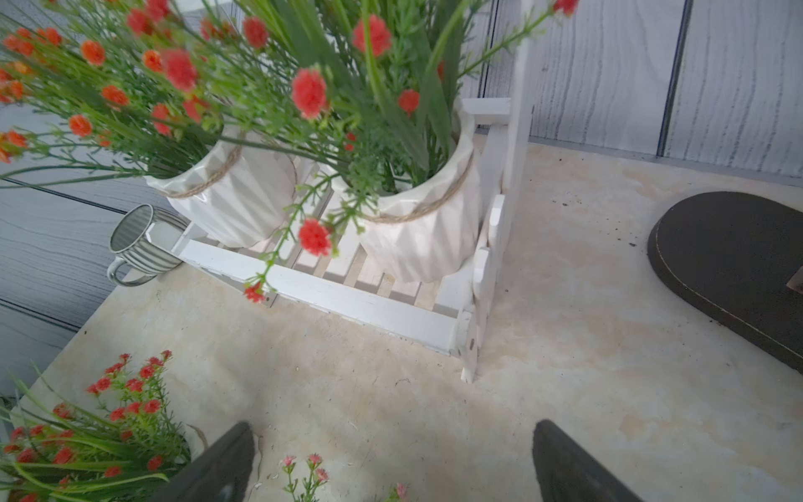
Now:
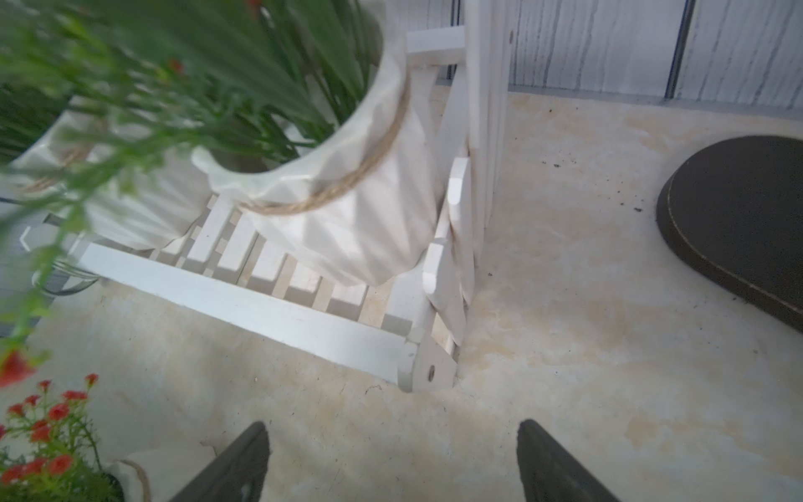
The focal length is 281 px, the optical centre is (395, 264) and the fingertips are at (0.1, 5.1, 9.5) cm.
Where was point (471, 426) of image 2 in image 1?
[488, 417]
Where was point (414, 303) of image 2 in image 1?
[458, 295]
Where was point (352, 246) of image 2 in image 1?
[425, 247]
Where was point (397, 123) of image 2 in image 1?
[466, 172]
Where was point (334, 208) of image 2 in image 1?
[422, 221]
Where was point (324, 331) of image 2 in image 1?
[389, 312]
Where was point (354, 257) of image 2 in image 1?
[424, 256]
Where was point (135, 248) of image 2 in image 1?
[228, 245]
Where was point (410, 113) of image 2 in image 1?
[473, 166]
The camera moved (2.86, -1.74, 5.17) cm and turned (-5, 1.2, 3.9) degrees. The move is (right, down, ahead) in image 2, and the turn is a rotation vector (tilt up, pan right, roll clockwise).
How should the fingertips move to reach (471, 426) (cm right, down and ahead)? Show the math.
In image 1: (488, 417)
Lens distortion: small
Without the rotation = (488, 417) rotated by (5, -1.2, -3.9) degrees = (487, 380)
Disparity in y = 380 − 426 = -46 px
Pixels from centre = 380 − 264 = 116 px
Depth = (focal length × move down − pixels from centre × move ahead) ÷ disparity = (281 × (-1.74) − 116 × 5.17) ÷ (-46) = (-488.94 − 599.72) ÷ (-46) = -1088.66 ÷ (-46) = 23.7 cm
Right of the camera ≈ 6.4 cm
Down from the camera ≈ 12.7 cm
From the fingertips = (right, down, depth) − fingertips = (6.4, 12.7, 23.7) − (0.1, 5.1, 9.5) = (6.3, 7.6, 14.2) cm
Would the fingertips close on that exact spot? no
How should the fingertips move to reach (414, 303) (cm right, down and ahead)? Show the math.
In image 1: (458, 295)
Lens distortion: small
Without the rotation = (458, 295) rotated by (5, -1.2, -3.9) degrees = (453, 266)
Disparity in x = 453 − 414 = 39 px
Pixels from centre = 453 − 395 = 58 px
Depth = (focal length × move right − pixels from centre × move ahead) ÷ disparity = (281 × 2.86 − 58 × 5.17) ÷ 39 = (803.66 − 299.86) ÷ 39 = 503.8 ÷ 39 = 12.9 cm
Right of the camera ≈ 0.8 cm
Down from the camera ≈ 1.6 cm
From the fingertips = (right, down, depth) − fingertips = (0.8, 1.6, 12.9) − (0.1, 5.1, 9.5) = (0.7, -3.5, 3.4) cm
Would the fingertips close on that exact spot? no
